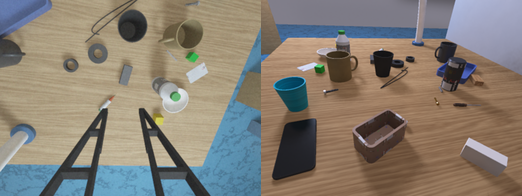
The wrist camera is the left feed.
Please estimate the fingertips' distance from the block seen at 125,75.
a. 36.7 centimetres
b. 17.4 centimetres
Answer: a. 36.7 centimetres
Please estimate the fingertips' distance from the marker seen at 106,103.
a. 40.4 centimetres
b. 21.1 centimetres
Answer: a. 40.4 centimetres
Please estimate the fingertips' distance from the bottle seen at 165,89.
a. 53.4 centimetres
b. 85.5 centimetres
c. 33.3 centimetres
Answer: c. 33.3 centimetres
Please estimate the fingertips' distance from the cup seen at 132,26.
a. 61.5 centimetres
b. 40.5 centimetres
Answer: b. 40.5 centimetres
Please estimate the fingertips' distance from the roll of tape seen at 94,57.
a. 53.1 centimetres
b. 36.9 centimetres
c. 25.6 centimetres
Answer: b. 36.9 centimetres
